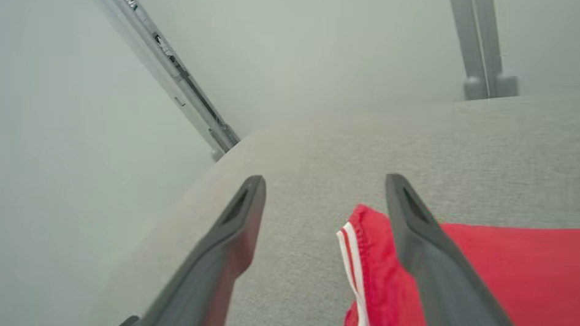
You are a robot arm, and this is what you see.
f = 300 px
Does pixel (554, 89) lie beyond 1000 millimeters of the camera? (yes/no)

No

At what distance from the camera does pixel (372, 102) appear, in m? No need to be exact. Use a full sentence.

From the lens, pixel (372, 102) is about 0.86 meters away.

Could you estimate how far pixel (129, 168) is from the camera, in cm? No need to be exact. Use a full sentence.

In camera coordinates, pixel (129, 168) has a depth of 92 centimeters.

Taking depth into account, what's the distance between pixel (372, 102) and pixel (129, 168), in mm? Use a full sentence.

Measured point to point, pixel (372, 102) and pixel (129, 168) are 734 millimeters apart.

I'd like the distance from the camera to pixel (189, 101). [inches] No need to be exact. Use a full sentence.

Pixel (189, 101) has a depth from the camera of 47 inches.

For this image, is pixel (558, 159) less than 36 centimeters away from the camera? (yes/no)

Yes

